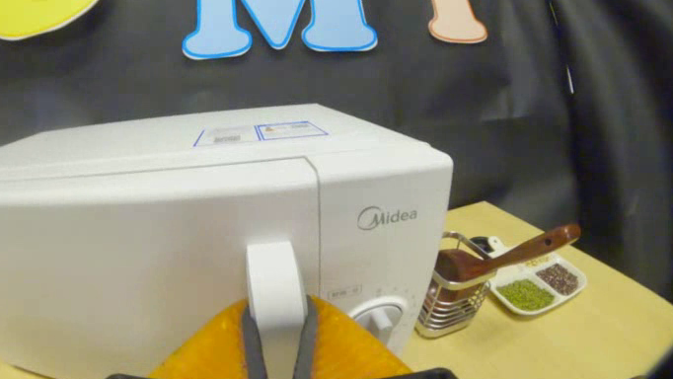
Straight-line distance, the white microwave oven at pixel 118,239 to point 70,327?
About 4.0 inches

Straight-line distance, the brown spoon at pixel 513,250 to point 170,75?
About 21.6 inches

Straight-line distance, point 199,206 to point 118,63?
About 18.1 inches

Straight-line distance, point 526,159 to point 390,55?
About 19.3 inches

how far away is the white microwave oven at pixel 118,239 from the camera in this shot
About 4.6 inches

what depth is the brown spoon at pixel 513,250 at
About 10.5 inches

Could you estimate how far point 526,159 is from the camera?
About 29.2 inches

